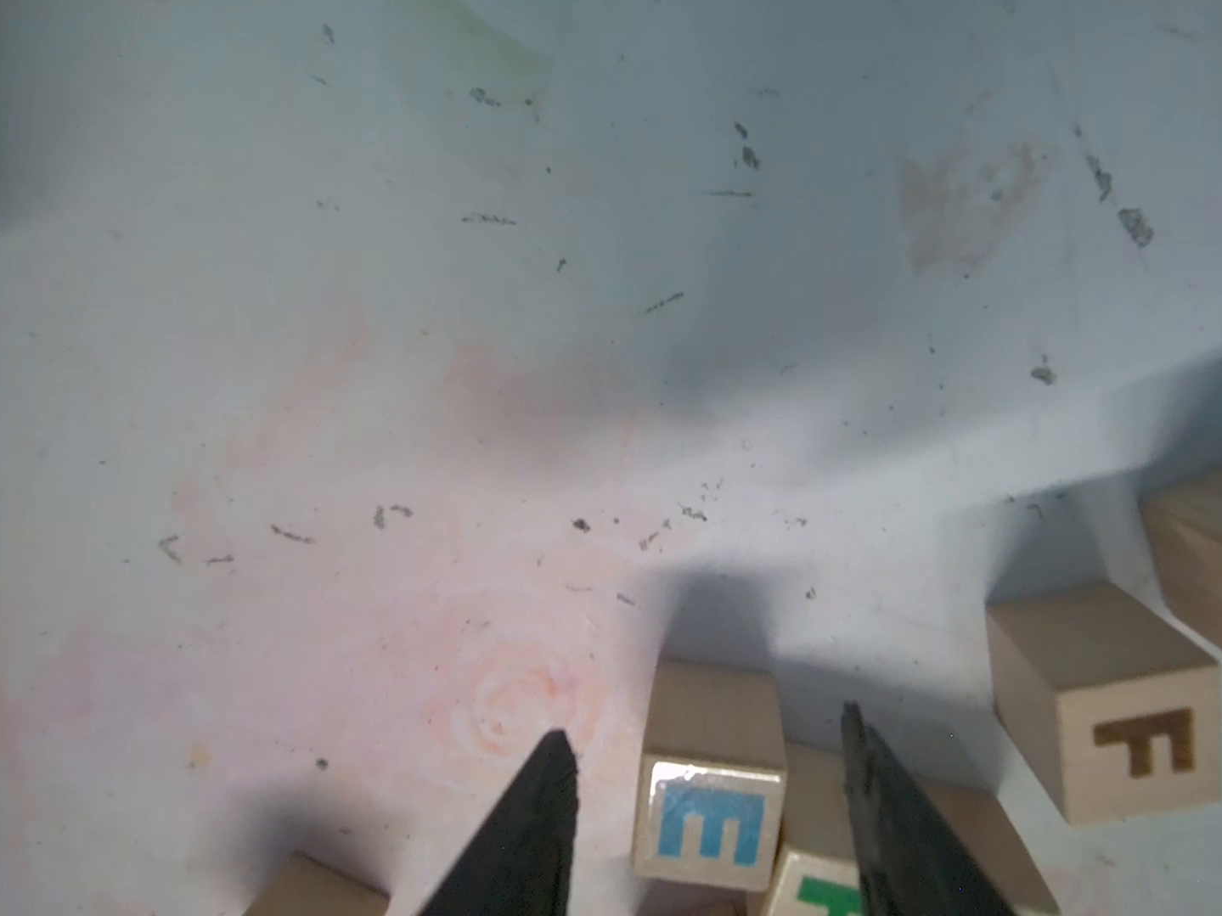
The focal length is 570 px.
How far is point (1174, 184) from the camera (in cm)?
11.8
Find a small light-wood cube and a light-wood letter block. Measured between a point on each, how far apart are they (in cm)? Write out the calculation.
Small light-wood cube: at (1104, 680), depth ≈ 10.9 cm
Light-wood letter block: at (713, 733), depth ≈ 12.1 cm
Gap across the image ≈ 7.6 cm
Depth gap = 12.1 - 10.9 = 1.2 cm
Distance = √(gap across the image² + depth gap²) = √(7.6² + 1.2²) = 7.7 cm
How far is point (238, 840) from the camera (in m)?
0.156
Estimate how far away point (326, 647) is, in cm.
14.4
